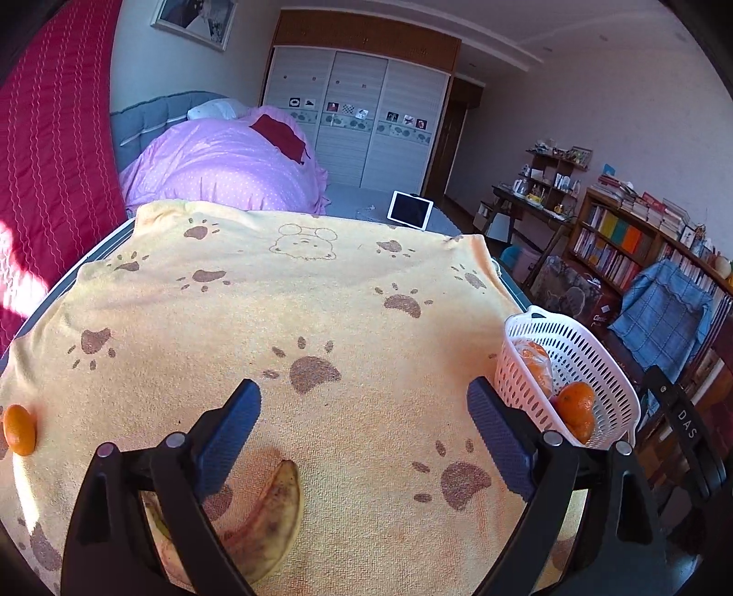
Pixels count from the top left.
Operator: Which one's further back, the surface at x=580, y=182 or the surface at x=292, y=183? Format: JSON
Robot: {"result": "surface at x=580, y=182"}
Operator: If I'm looking through this camera, how far away is the surface at x=318, y=313 (m)? A rough figure will do. Format: JSON
Robot: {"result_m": 0.30}
Operator: What's the camera's distance to the surface at x=174, y=463 (m)? A rough figure will do. Format: JSON
Robot: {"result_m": 0.05}
Operator: Would the surface at x=249, y=234 be farther from the viewpoint than the surface at x=259, y=136? Format: JSON
Robot: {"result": false}
Operator: What's the as-the-crow-flies distance from the surface at x=292, y=183 to the surface at x=318, y=313 (m)? A rough figure will do. Format: JSON
Robot: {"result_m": 1.04}
Operator: Looking at this photo, what's the depth of the surface at x=147, y=242 (m)? A rough figure will do. Format: JSON
Robot: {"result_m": 0.34}
